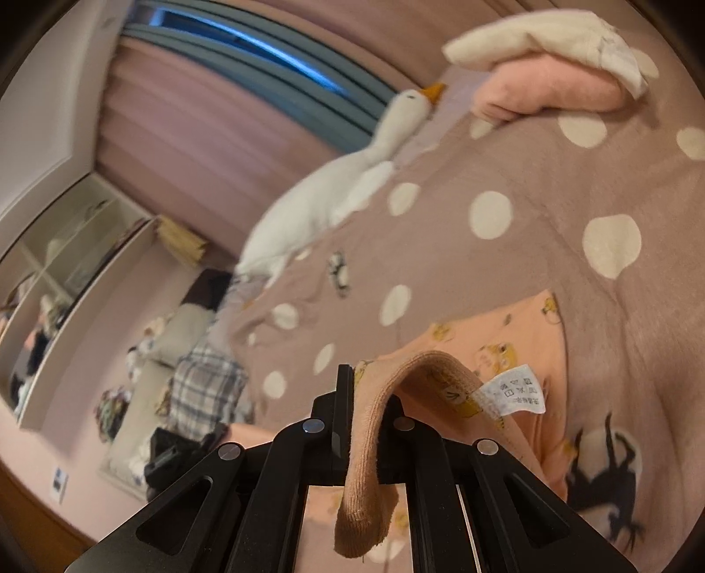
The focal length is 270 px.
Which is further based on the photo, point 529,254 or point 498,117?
point 498,117

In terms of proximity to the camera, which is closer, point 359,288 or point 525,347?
point 525,347

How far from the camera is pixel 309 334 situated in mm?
554

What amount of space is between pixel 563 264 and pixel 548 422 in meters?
0.13

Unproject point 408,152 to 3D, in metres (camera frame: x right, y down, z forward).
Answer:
(0.107, -0.290, 0.464)

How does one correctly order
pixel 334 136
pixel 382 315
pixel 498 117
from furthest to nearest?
1. pixel 334 136
2. pixel 382 315
3. pixel 498 117

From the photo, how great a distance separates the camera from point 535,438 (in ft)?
0.41

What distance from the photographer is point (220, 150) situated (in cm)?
106.9

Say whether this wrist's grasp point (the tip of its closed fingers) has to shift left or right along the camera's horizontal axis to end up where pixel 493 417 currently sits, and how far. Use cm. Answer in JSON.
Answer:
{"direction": "right", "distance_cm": 6.2}

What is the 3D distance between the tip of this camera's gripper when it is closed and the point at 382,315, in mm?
268

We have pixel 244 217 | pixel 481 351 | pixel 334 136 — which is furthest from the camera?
pixel 244 217

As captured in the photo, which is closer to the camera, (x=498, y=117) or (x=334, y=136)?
(x=498, y=117)

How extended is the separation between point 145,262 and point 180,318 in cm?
55.2

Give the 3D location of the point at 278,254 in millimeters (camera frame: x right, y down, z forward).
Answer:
(-190, -118, 663)

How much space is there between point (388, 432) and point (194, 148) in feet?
4.96

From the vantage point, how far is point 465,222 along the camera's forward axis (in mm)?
304

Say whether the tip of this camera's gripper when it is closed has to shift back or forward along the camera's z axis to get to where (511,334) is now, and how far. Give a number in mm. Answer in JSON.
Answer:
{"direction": "forward", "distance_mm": 55}

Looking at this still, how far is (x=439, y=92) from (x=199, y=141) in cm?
112.8

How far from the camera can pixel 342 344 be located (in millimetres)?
452

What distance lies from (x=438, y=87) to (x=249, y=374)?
0.96 meters

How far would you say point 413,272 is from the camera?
1.200ft

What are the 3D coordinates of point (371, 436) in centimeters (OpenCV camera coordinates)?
(0.5, 3.9, 7.1)

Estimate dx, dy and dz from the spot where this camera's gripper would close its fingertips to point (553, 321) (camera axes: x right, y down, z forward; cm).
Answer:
(14.4, -2.1, 2.7)

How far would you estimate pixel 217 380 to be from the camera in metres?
0.90

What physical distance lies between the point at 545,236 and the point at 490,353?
0.416ft

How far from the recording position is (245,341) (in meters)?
0.68

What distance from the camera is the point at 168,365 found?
1.10 m
